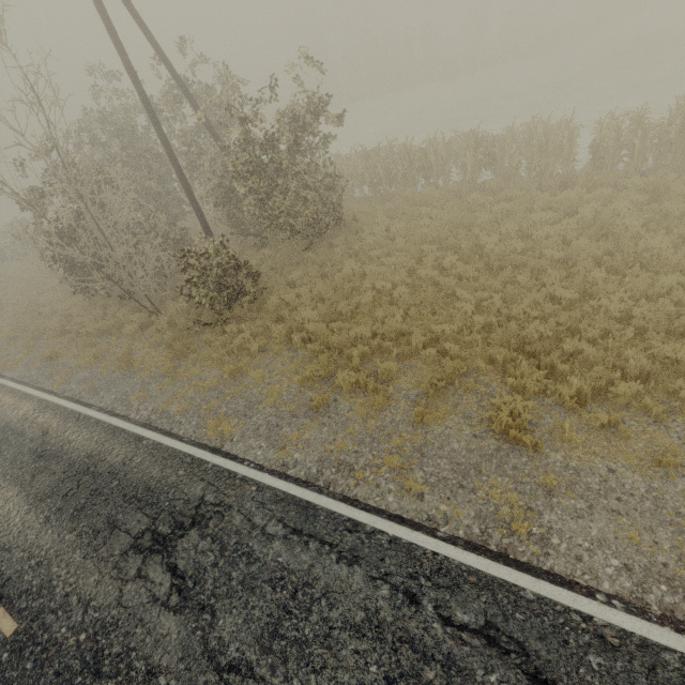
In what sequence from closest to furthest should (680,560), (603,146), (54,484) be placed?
(680,560), (54,484), (603,146)

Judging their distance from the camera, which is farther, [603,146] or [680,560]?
[603,146]

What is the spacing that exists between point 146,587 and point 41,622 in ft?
5.96

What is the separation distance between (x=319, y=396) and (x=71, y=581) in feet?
17.7

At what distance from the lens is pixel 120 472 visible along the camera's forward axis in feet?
24.9

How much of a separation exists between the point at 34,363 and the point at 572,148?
21425mm

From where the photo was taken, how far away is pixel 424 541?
5102 mm

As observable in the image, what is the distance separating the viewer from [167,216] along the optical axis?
46.5 ft

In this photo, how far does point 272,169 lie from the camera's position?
444 inches

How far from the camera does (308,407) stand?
7.82 m

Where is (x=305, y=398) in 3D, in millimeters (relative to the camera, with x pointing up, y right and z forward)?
(-1319, -867, 8039)

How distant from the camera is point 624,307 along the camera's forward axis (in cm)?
748

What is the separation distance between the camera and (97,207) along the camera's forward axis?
11977mm

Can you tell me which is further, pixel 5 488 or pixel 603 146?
pixel 603 146

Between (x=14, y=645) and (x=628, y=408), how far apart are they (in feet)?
35.4

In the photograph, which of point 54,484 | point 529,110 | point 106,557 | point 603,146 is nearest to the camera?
point 106,557

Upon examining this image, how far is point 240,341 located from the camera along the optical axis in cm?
984

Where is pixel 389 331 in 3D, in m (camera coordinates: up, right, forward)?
(0.28, 1.18, 8.66)

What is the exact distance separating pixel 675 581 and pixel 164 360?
39.2 ft

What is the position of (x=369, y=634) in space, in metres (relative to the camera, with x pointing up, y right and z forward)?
(-3.77, 0.35, 4.42)

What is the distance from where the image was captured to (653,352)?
6.76 metres

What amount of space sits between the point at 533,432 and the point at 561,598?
2468 millimetres

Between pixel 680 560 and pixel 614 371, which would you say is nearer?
pixel 680 560
